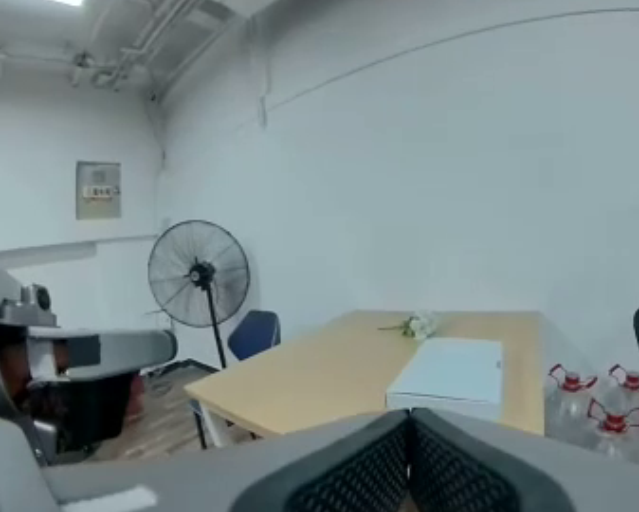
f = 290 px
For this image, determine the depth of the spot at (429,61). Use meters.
Approx. 1.22 m.
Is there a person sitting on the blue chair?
No, nobody is sitting there.
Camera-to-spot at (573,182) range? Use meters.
Approx. 0.84 m.
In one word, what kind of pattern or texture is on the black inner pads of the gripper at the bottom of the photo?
Mesh
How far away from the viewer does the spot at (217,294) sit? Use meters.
Approx. 2.26 m.
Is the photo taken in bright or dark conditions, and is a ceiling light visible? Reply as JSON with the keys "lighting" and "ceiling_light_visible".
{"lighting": "bright", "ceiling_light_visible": true}
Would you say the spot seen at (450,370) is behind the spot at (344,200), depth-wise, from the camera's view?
No.
